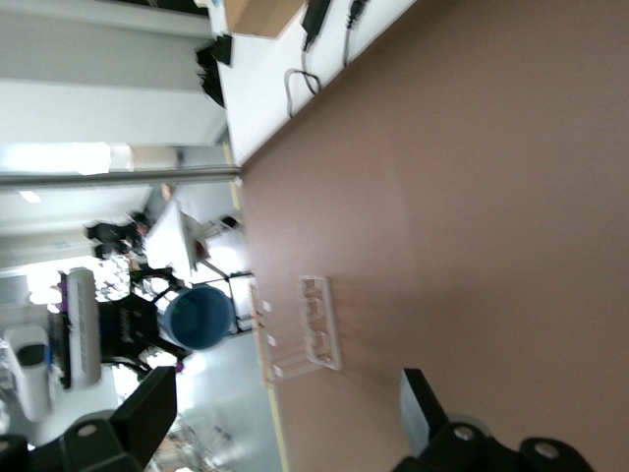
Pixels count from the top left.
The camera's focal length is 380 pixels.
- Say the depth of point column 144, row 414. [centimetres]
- about 12.2 centimetres
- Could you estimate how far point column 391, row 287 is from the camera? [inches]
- about 28.8 inches
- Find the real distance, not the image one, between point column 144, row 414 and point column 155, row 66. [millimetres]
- about 2868 millimetres
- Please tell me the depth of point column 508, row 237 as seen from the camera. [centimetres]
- about 51.7 centimetres
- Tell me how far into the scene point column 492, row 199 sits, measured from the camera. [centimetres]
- about 52.9 centimetres
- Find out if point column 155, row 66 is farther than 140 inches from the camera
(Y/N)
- N
